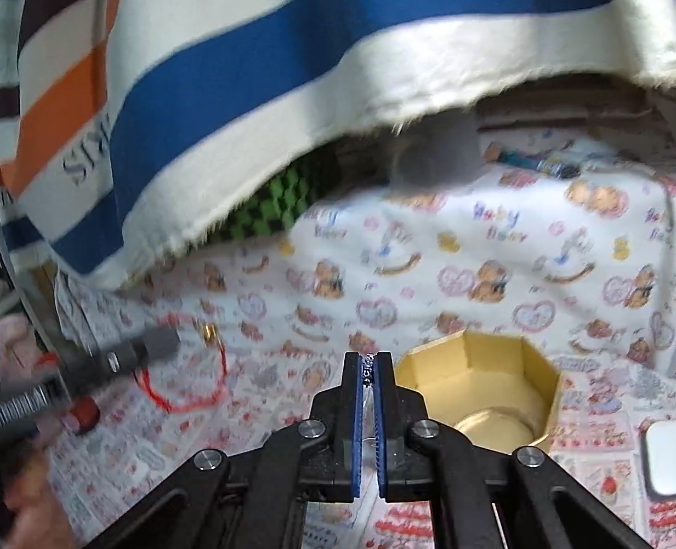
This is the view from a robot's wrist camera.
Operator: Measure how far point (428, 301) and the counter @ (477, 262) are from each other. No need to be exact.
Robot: 0.05 m
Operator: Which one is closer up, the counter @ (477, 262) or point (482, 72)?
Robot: Point (482, 72)
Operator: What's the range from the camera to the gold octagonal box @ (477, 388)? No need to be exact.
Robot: 0.23 m
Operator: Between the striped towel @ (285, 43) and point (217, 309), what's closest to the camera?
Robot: The striped towel @ (285, 43)
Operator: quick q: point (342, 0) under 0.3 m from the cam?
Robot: Yep
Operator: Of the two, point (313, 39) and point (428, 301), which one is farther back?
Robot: Point (428, 301)
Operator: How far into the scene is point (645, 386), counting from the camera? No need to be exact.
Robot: 0.17 m
